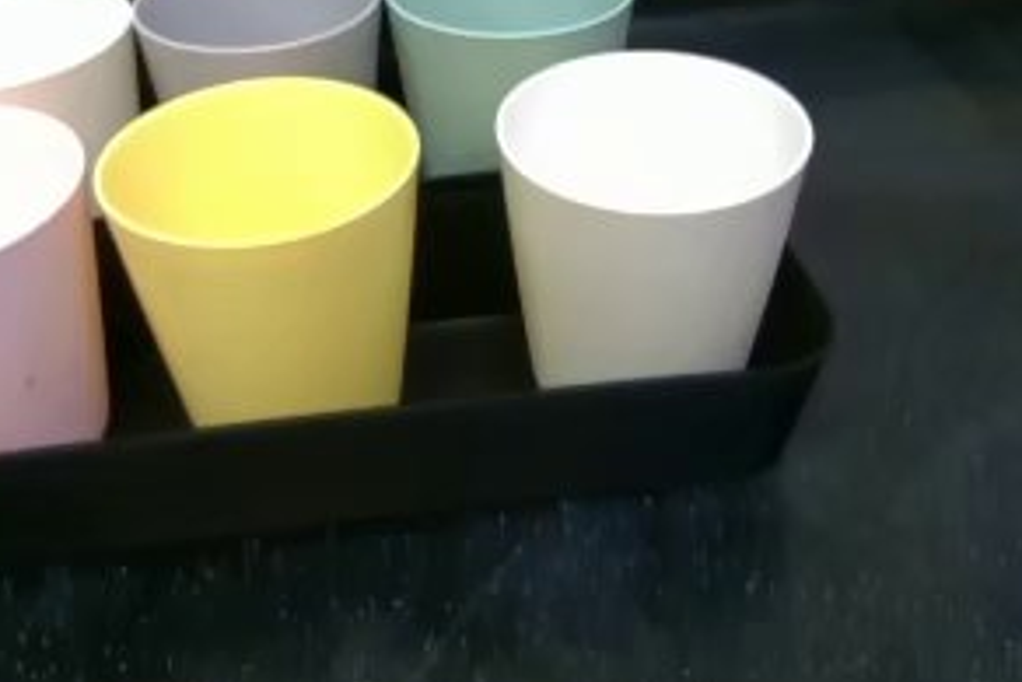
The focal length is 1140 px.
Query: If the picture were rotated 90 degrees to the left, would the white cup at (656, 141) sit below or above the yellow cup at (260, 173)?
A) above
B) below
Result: A
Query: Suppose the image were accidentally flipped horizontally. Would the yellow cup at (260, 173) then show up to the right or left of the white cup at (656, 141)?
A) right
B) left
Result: A
